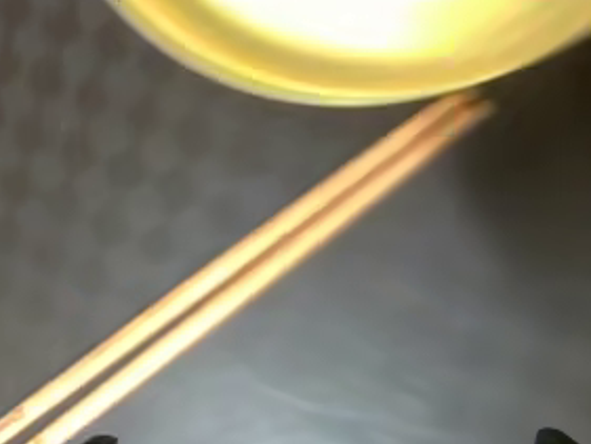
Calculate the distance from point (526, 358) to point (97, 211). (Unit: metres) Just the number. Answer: 0.133
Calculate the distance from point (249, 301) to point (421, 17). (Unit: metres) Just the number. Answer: 0.092
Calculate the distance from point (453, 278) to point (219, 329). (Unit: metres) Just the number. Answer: 0.070
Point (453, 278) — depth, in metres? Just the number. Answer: 0.182
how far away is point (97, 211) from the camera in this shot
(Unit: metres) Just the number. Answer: 0.213
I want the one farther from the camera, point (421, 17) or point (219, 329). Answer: point (219, 329)
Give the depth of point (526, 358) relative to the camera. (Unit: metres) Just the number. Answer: 0.178
